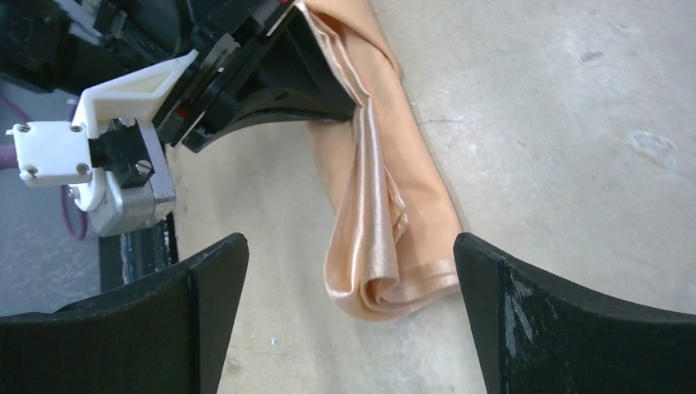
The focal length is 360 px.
- How much more remote from the camera is the surface at (293,261) than the surface at (366,300)?
(A) 8.4 cm (B) 17.6 cm
- A
- How much more remote from the camera is the surface at (644,67) than the surface at (132,152)?
(A) 6.1 cm (B) 19.9 cm (C) 3.3 cm (D) 11.0 cm
- A
- How much more remote from the camera is the surface at (647,232) than the surface at (180,336)?
(A) 4.6 cm (B) 9.0 cm (C) 17.7 cm (D) 34.8 cm
- B
- Give me the depth of the surface at (346,96).
(A) 25.6 cm (B) 14.0 cm
- A
- Q: distance between the surface at (346,96) and the surface at (293,261)?
(A) 8.3 cm (B) 13.2 cm (C) 5.2 cm
- B
